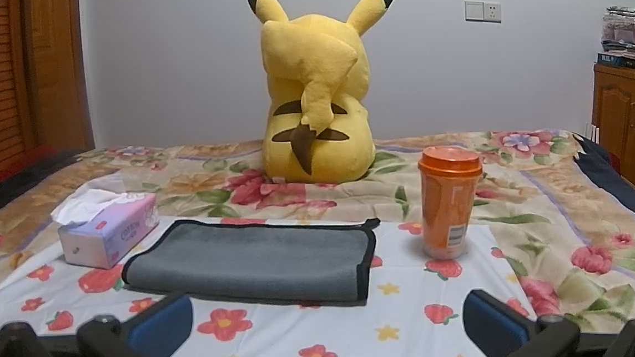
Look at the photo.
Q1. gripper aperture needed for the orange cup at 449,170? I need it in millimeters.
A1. 66 mm

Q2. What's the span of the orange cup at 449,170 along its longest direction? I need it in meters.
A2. 0.147 m

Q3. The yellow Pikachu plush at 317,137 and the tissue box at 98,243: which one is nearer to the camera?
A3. The tissue box

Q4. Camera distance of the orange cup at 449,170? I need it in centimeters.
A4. 47.7 cm

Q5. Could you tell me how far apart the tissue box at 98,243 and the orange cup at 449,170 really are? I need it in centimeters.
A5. 46.8 cm

